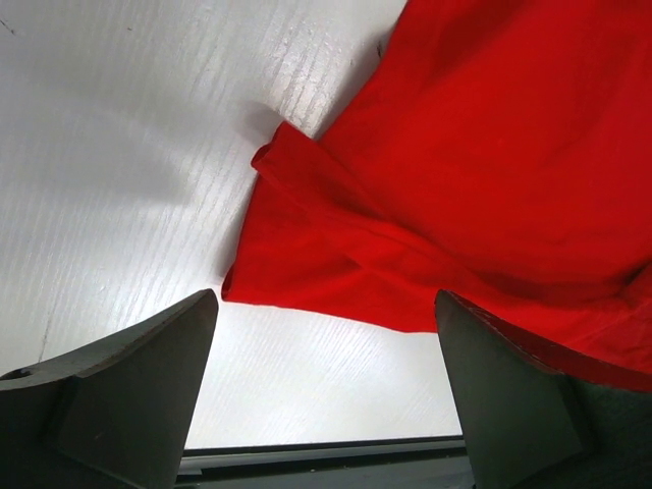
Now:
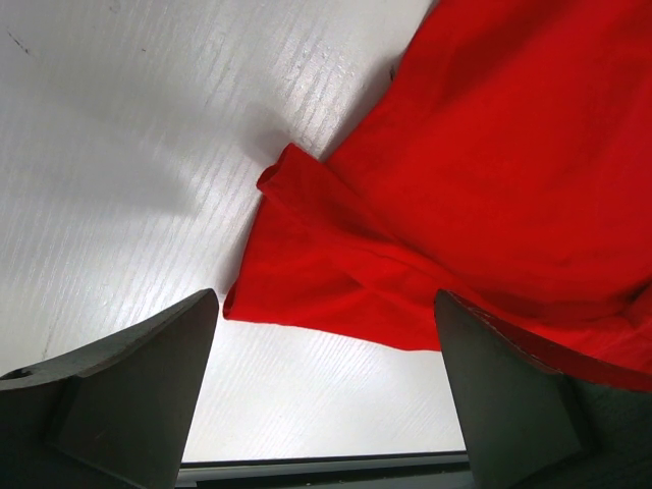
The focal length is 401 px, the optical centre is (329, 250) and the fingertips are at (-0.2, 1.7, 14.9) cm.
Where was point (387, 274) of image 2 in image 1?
[384, 253]
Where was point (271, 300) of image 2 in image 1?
[268, 281]
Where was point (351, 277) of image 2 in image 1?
[349, 257]
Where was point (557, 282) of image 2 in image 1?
[554, 263]
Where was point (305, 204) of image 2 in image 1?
[299, 182]
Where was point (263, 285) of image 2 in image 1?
[260, 266]
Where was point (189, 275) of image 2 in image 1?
[185, 258]
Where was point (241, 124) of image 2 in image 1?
[231, 103]
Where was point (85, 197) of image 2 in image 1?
[76, 181]
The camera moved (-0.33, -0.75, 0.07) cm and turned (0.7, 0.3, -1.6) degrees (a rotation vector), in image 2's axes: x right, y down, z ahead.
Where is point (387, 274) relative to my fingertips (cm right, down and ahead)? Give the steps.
Match in image 1: (384, 253)
Lens distortion: small
Without the rotation = (384, 253) rotated by (-0.7, -0.3, 1.6) degrees = (382, 259)
Parallax in y = 259 - 274 = -15 px
Pixels from centre = 259 - 250 = 9 px
Depth = (focal length × move down - pixels from centre × move ahead) / parallax = (401 × (-0.75) - 9 × 0.07) / (-15) = (-300.75 - 0.63) / (-15) = -301.38 / (-15) = 20.1 cm
Right of the camera = (x - centre x) × depth / focal length = (387 - 329) × 20.1 / 401 = 2.9 cm
Down from the camera = (y - centre y) × depth / focal length = (274 - 250) × 20.1 / 401 = 1.2 cm
From the fingertips = (right, down, depth) - fingertips = (2.9, 1.2, 20.1) - (-0.2, 1.7, 14.9) = (3.1, -0.5, 5.2) cm
Between the fingers? no
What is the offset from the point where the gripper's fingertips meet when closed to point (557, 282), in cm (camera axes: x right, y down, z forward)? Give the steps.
Match in image 1: (554, 263)
Lens distortion: small
Without the rotation = (554, 263) rotated by (-0.7, -0.3, 1.6) degrees = (551, 274)
Parallax in y = 274 - 282 = -8 px, too small to triangulate
Depth ≈ 29.9 cm
Right of the camera ≈ 17.2 cm
Down from the camera ≈ 2.4 cm
From the fingertips = (right, down, depth) - fingertips = (17.2, 2.4, 29.9) - (-0.2, 1.7, 14.9) = (17.4, 0.7, 15.0) cm
Between the fingers? no
